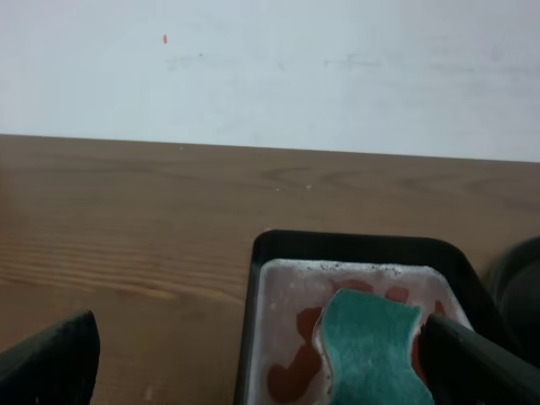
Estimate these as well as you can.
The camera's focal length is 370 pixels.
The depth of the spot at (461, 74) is 53 centimetres.
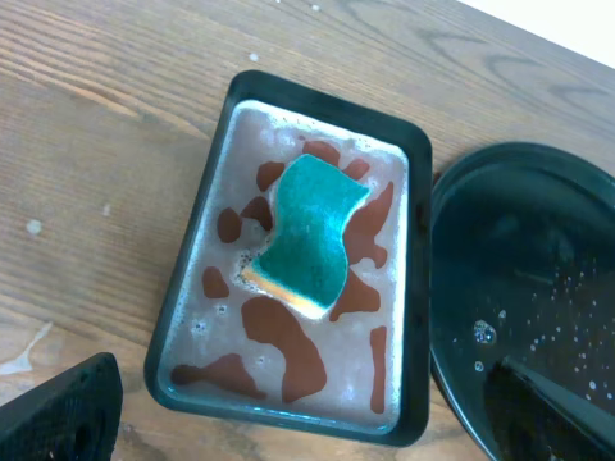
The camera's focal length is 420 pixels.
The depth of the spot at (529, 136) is 48 centimetres.
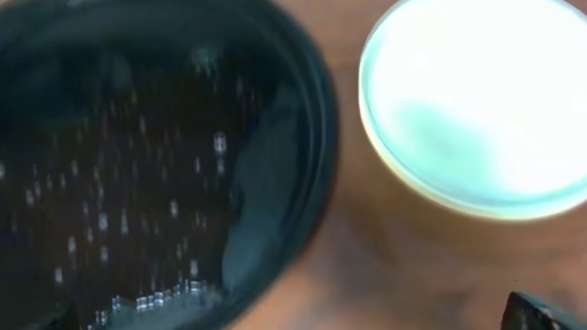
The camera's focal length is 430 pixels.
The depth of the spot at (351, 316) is 27 centimetres.
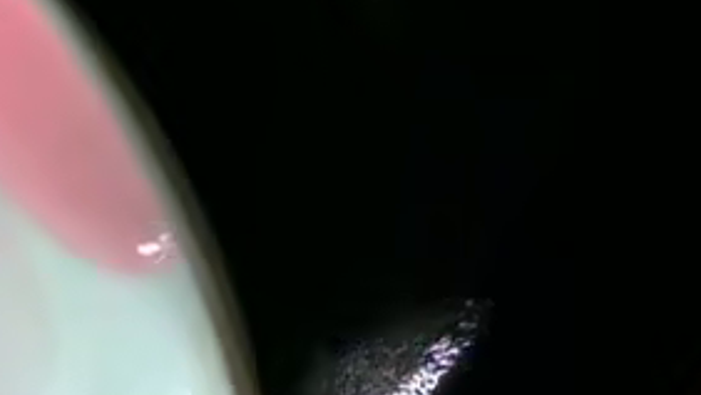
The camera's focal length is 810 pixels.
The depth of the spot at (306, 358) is 11 centimetres.
